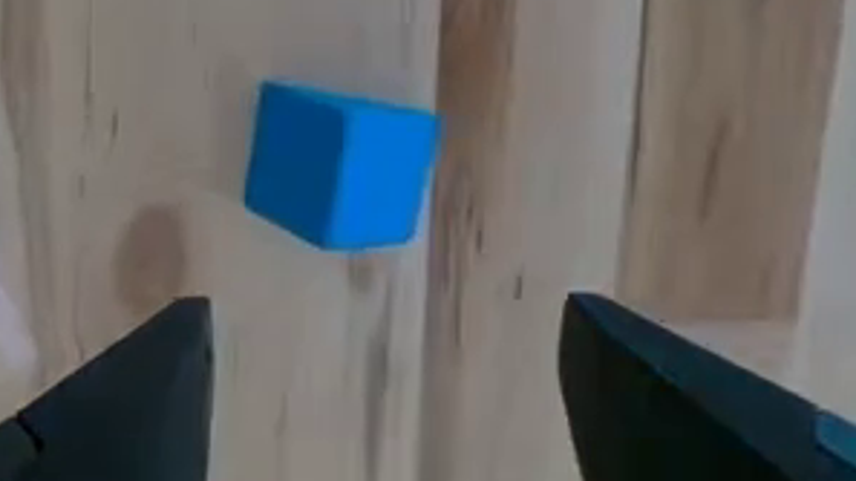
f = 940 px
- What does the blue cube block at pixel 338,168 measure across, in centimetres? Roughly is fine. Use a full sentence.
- Edge to edge, the blue cube block at pixel 338,168 spans 4 cm.
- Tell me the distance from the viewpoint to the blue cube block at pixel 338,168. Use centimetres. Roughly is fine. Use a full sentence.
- From where the picture was taken, the blue cube block at pixel 338,168 is about 19 cm away.
